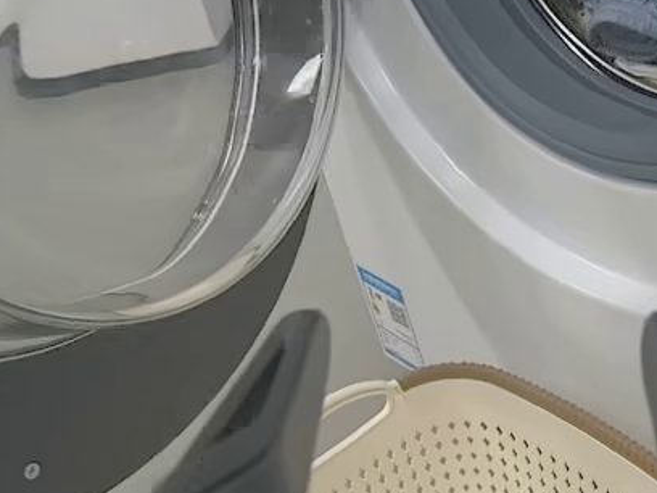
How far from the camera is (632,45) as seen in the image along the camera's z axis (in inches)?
17.12

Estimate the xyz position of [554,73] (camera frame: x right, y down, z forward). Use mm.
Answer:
(131, -100, 436)

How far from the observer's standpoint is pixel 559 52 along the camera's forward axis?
0.450 m

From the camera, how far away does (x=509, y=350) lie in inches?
21.25

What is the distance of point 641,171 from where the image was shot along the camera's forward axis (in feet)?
1.234

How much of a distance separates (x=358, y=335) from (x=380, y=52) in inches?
13.81

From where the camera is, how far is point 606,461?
0.447m

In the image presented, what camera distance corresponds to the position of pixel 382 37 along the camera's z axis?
49.6 cm

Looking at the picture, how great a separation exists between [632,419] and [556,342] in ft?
0.216

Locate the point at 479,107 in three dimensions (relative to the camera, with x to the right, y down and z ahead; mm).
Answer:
(91, -83, 459)

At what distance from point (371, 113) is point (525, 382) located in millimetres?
206

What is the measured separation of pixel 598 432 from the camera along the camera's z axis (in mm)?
446

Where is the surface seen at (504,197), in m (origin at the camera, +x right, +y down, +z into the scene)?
(0.111, -0.030, 0.480)

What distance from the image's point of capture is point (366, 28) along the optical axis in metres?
0.501

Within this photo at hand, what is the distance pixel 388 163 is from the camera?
1.778 ft
